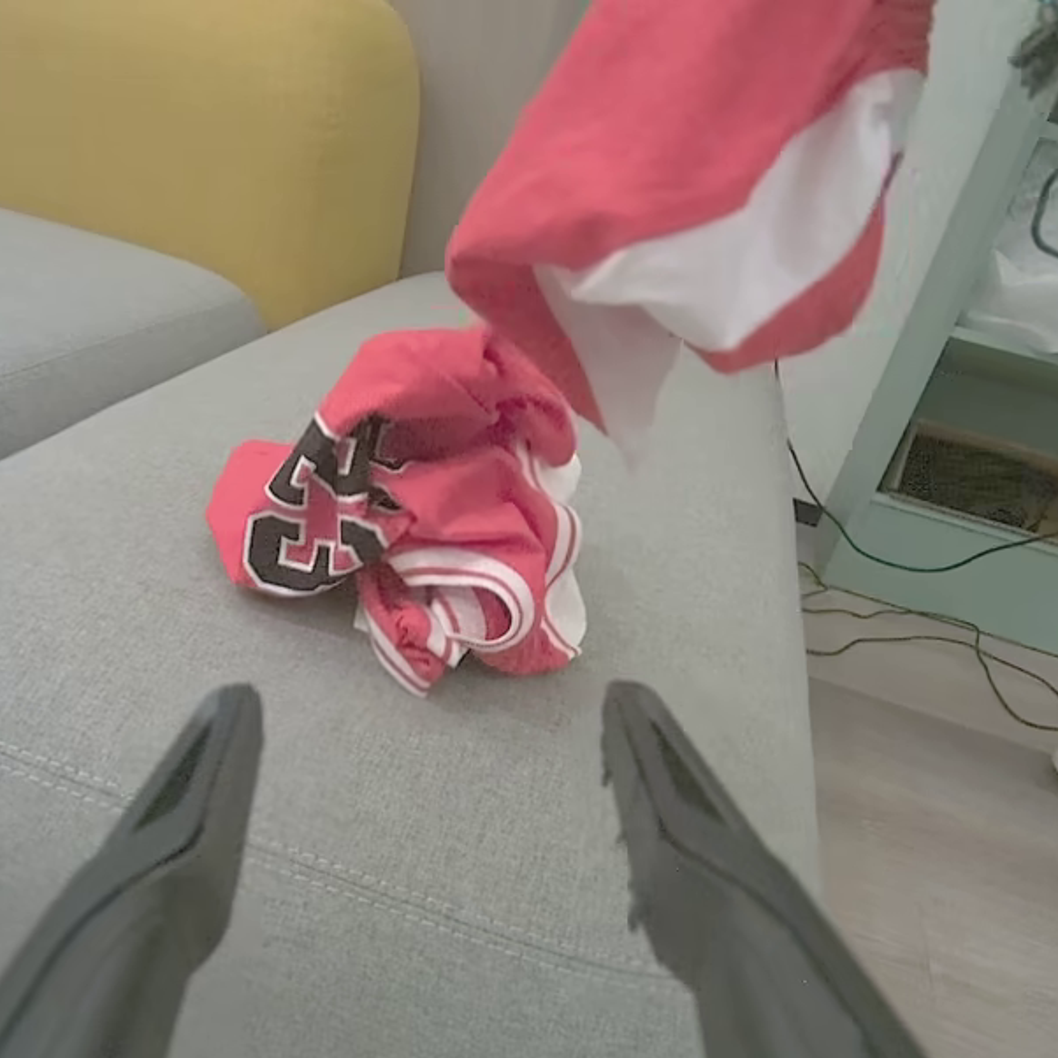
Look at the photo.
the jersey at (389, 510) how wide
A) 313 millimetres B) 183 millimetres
B) 183 millimetres

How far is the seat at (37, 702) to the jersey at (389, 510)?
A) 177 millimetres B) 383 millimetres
A) 177 millimetres

